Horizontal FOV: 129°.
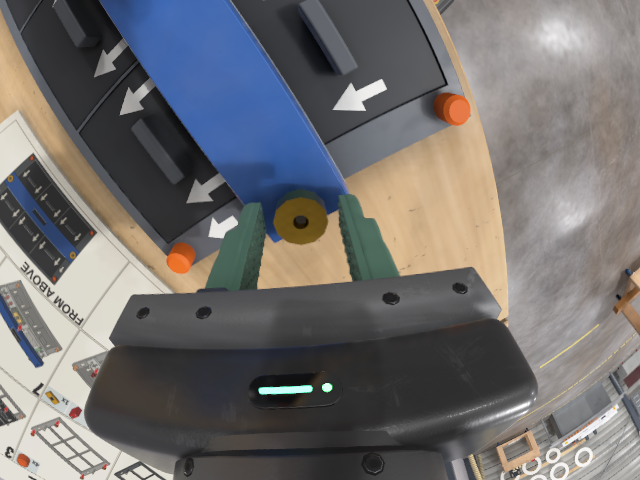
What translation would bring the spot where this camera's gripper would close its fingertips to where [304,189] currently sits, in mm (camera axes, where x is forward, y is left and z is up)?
(1, -2, 14)

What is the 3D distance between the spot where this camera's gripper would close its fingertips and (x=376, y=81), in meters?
0.103

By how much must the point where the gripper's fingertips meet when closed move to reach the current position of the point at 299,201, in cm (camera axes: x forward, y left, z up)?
(-1.6, 0.0, 0.5)

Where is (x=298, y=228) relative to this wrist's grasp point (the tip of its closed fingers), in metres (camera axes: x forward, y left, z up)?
(-0.007, 0.001, -0.009)

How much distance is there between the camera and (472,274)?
0.076 m

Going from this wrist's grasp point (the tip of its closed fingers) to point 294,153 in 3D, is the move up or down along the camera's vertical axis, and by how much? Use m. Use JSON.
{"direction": "up", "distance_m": 0.033}

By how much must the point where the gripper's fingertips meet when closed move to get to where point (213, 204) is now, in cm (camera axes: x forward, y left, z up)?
(4.6, 7.2, 1.2)

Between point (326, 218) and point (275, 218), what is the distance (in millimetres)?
28

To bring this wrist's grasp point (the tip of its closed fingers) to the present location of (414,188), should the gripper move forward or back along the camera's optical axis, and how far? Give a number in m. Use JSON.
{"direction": "forward", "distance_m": 0.071}

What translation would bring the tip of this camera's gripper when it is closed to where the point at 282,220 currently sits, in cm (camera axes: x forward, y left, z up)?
(-1.1, 0.9, -0.5)

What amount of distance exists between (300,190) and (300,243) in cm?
3.0

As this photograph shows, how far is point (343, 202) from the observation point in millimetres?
149

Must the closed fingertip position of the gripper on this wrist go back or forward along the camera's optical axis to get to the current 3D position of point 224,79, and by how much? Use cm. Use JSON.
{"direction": "back", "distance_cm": 3.7}

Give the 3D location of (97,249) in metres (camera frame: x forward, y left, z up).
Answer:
(0.216, 0.216, -0.009)

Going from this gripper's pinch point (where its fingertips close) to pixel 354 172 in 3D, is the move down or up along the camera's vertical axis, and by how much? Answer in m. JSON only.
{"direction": "up", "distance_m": 0.034}

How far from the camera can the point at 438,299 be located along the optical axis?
0.229 feet

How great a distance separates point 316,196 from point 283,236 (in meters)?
0.029

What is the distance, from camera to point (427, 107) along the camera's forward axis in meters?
0.176

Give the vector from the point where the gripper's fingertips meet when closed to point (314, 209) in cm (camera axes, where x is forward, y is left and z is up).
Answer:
(-1.3, -0.8, 0.1)

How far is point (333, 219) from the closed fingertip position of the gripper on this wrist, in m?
0.086
